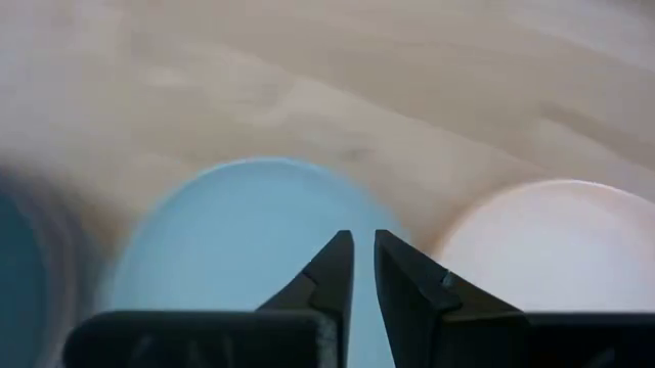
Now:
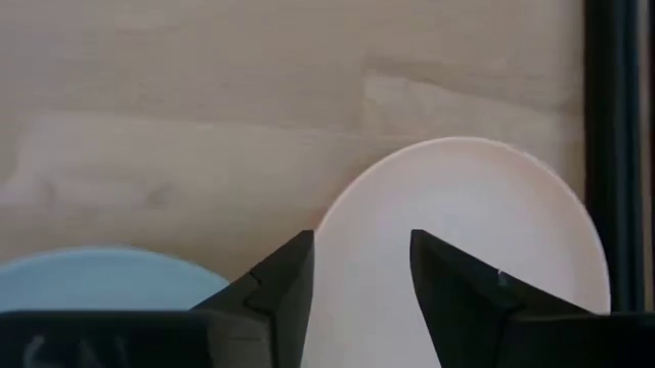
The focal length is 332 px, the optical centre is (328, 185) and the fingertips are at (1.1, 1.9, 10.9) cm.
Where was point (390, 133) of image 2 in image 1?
[543, 166]
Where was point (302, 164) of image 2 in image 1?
[464, 166]
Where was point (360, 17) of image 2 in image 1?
[548, 74]
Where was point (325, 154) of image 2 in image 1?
[485, 166]
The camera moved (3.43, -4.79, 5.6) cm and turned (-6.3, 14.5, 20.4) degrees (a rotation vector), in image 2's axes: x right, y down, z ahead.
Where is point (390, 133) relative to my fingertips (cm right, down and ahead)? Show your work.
Same point in image 1: (543, 166)
Lens distortion: small
Without the rotation = (543, 166) rotated by (6.3, -14.5, -20.4) degrees = (420, 80)
Disparity in y = 80 − 133 = -53 px
Pixels from centre = 80 − 185 = -105 px
Depth = (focal length × move down − pixels from centre × move ahead) ÷ disparity = (332 × (-4.79) − (-105) × 5.6) ÷ (-53) = (-1590.28 − (-588)) ÷ (-53) = -1002.28 ÷ (-53) = 18.9 cm
Right of the camera = (x − centre x) × depth ÷ focal length = (390 − 328) × 18.9 ÷ 332 = 3.5 cm
Down from the camera = (y − centre y) × depth ÷ focal length = (133 − 185) × 18.9 ÷ 332 = -3.0 cm
Offset = (right, down, depth) − fingertips = (3.5, -3.0, 18.9) − (1.1, 1.9, 10.9) = (2.4, -4.9, 8.0) cm
Between the fingers? no
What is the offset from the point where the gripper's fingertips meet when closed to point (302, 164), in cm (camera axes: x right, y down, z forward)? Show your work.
Same point in image 1: (464, 166)
Lens distortion: small
Without the rotation = (464, 166) rotated by (6.3, -14.5, -20.4) degrees = (356, 102)
Disparity in y = 102 − 164 = -62 px
Pixels from centre = 102 − 185 = -83 px
Depth = (focal length × move down − pixels from centre × move ahead) ÷ disparity = (332 × (-4.79) − (-83) × 5.6) ÷ (-62) = (-1590.28 − (-464.8)) ÷ (-62) = -1125.48 ÷ (-62) = 18.2 cm
Right of the camera = (x − centre x) × depth ÷ focal length = (302 − 328) × 18.2 ÷ 332 = -1.4 cm
Down from the camera = (y − centre y) × depth ÷ focal length = (164 − 185) × 18.2 ÷ 332 = -1.2 cm
Offset = (right, down, depth) − fingertips = (-1.4, -1.2, 18.2) − (1.1, 1.9, 10.9) = (-2.5, -3.1, 7.3) cm
Between the fingers? no
